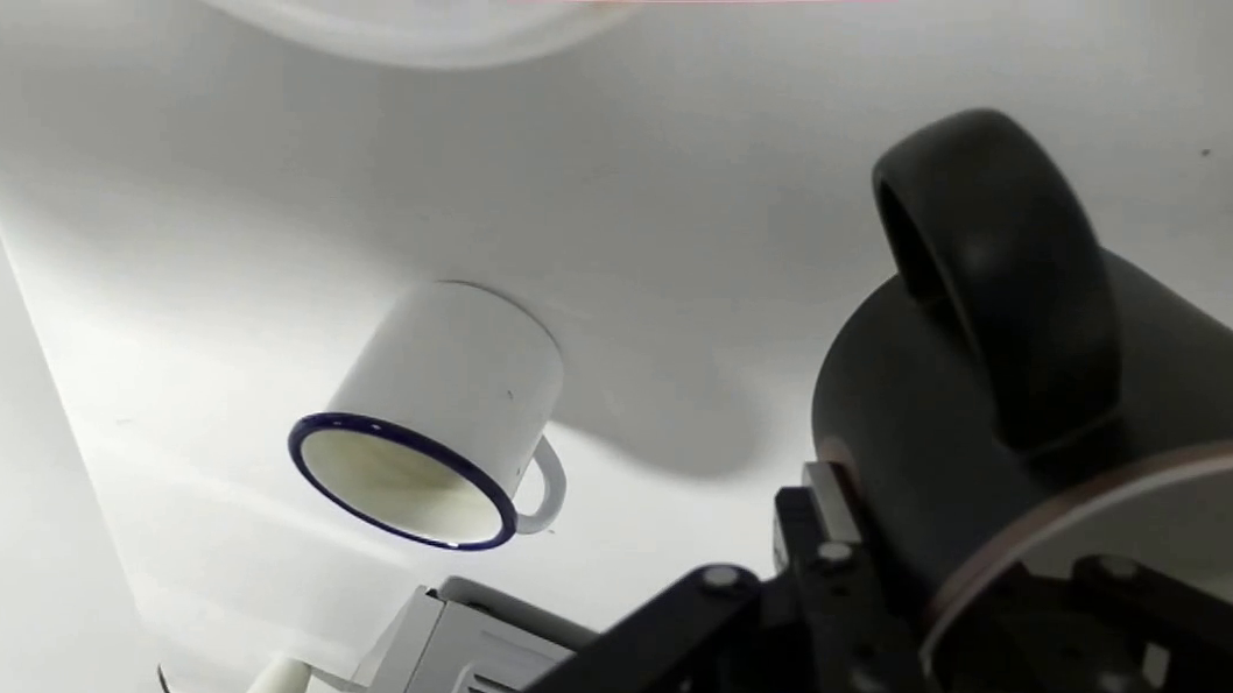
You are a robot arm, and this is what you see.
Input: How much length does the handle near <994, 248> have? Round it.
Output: 0.05m
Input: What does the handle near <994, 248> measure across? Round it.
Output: 0.02m
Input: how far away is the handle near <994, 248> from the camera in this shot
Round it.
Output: 0.11m
